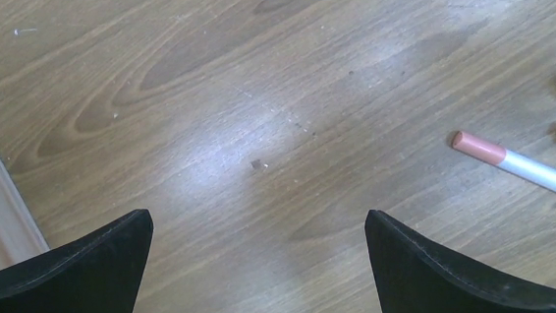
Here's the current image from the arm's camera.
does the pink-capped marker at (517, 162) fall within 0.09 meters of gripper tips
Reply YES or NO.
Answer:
NO
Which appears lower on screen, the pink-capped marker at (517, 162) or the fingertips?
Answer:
the fingertips
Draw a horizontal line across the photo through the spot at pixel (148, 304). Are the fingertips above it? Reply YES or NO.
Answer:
YES
